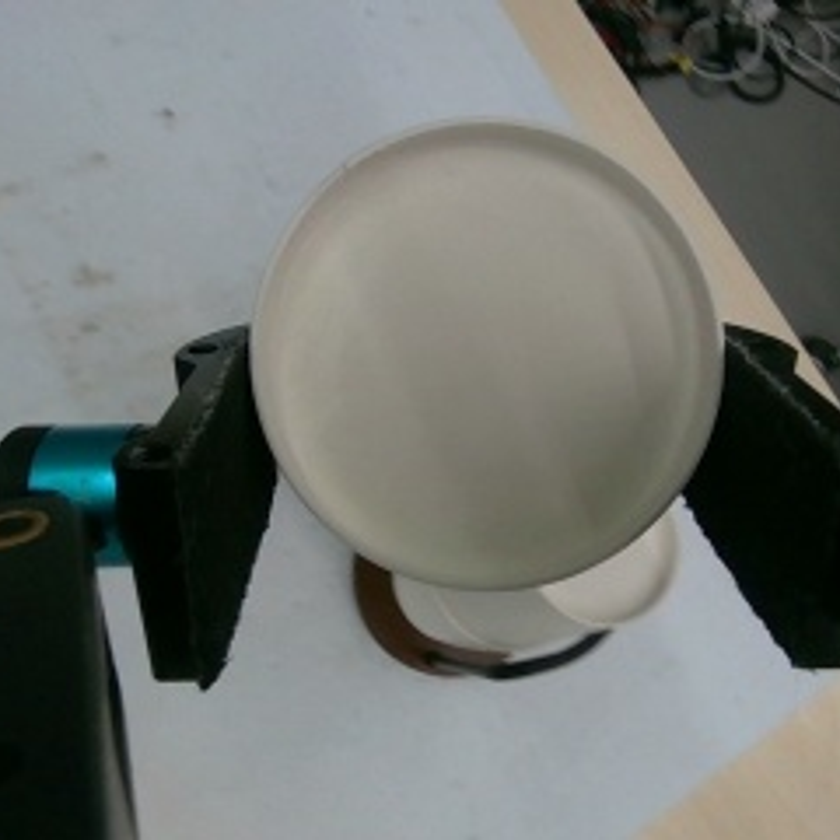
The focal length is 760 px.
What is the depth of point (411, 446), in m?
0.098
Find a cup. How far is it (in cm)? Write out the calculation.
Position in the image: (488, 421)
Endpoints: (291, 230), (674, 495)
Span in pixels = sqrt((674 - 291)^2 + (495 - 230)^2) = 466 px
Physical span ≈ 5.9 cm
Distance from the camera = focal length * physical span / span in pixels = 760 * 5.9 / 466 = 9.6 cm
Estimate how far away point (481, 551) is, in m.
0.097
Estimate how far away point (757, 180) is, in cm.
137.9
